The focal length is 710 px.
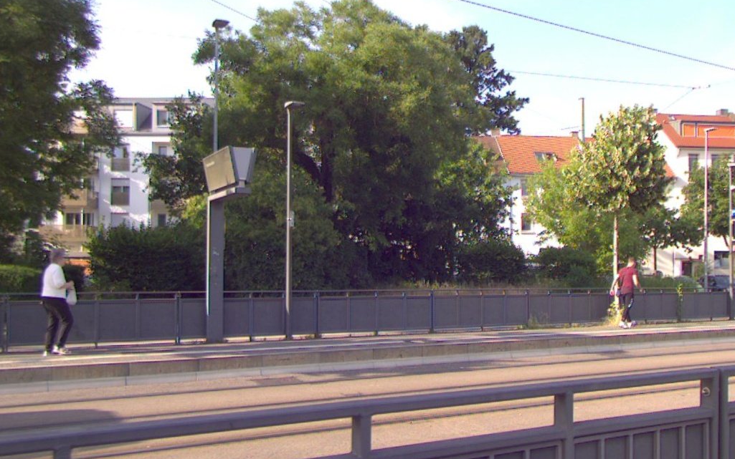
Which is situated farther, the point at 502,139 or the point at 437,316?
the point at 502,139

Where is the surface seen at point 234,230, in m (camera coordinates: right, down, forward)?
(-4.24, 0.06, 22.70)

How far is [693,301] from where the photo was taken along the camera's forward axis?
67.1 ft

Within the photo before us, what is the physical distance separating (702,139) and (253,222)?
5488 centimetres

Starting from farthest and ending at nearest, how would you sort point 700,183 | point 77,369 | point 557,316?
point 700,183 → point 557,316 → point 77,369

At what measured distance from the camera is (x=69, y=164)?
40.6 m

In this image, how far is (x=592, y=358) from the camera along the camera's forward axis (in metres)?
12.4

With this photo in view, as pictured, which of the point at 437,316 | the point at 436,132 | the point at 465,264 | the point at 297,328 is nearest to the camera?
the point at 297,328

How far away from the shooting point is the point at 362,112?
25576 mm

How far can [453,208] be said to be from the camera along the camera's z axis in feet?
118

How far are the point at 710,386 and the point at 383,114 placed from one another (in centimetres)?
1764

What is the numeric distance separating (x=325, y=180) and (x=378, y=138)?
318 centimetres

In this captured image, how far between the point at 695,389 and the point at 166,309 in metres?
9.04

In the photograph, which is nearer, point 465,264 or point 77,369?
point 77,369

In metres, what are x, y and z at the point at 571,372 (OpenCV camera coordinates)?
(3.08, 2.08, 10.53)

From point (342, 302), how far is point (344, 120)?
1109 centimetres

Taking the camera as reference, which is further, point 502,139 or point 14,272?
point 502,139

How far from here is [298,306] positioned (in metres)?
14.5

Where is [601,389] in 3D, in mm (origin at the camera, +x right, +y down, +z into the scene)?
(3140, 2059, 9325)

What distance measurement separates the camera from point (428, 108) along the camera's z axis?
2364 cm

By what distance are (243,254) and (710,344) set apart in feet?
44.7

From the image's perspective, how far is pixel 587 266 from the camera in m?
32.0

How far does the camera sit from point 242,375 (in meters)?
10.5
